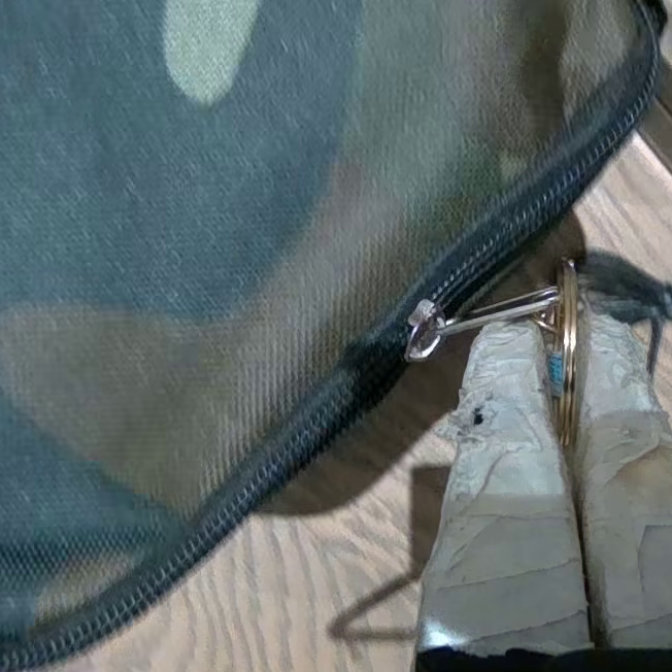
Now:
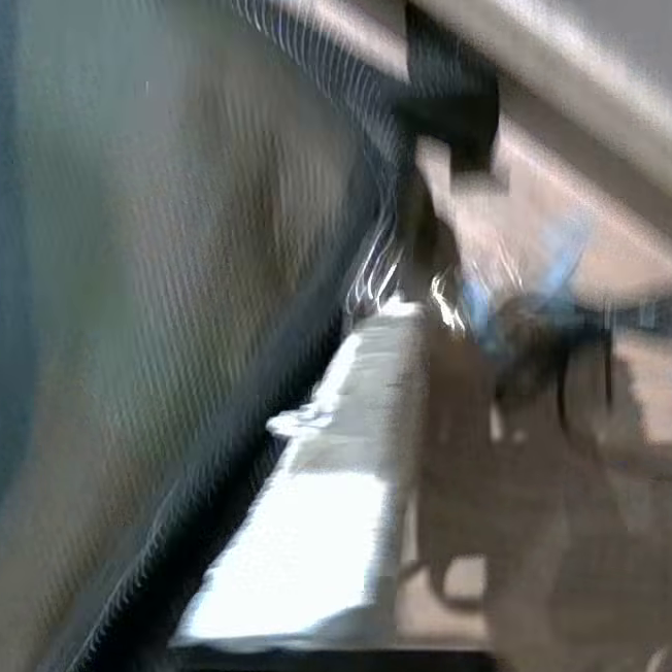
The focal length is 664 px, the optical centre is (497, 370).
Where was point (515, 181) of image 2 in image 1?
hidden
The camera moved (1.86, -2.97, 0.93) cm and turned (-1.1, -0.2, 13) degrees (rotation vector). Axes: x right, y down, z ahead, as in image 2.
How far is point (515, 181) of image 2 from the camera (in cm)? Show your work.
In image 1: hidden, so can't triangulate
Depth: about 26.6 cm
